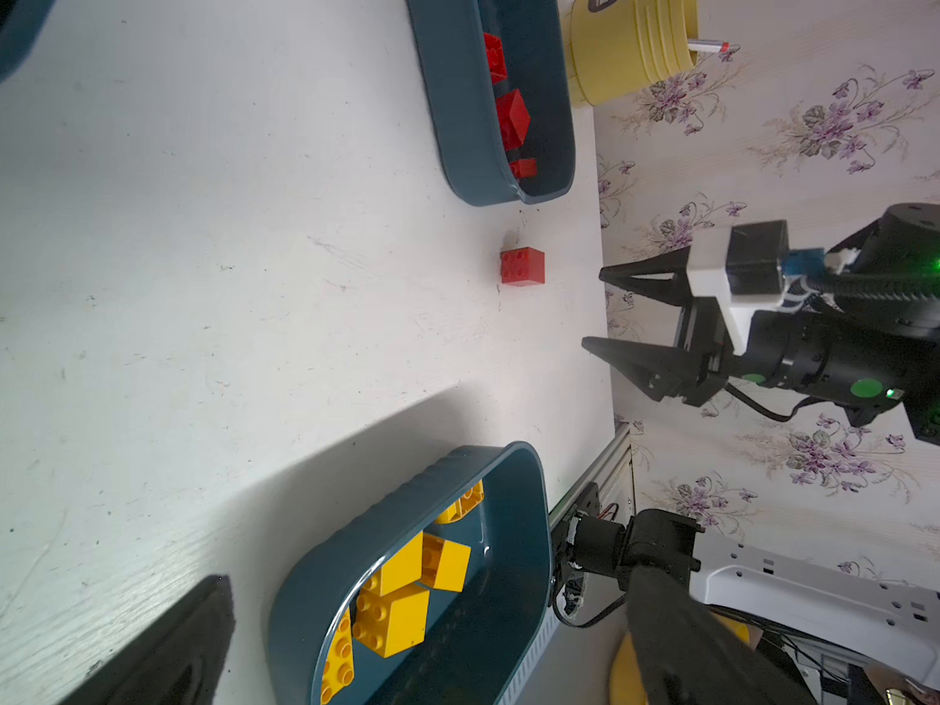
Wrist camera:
Looking at the picture, what's the actual width of the yellow lego at x=392, y=618 (centimetres)? Number only.
Answer:
4.9
I'd like the distance from the camera to the yellow lego at x=392, y=618. I need it in centimetres. Number only.
Answer:
26.4
How far apart are the yellow lego at x=392, y=618 and the yellow brick at x=339, y=663 in real space, point to point (centimetres)? Number only.
Answer:
4.1
What's the distance to the yellow brick at x=339, y=663 from the camera position (centimetres)? Number only.
Answer:
25.8
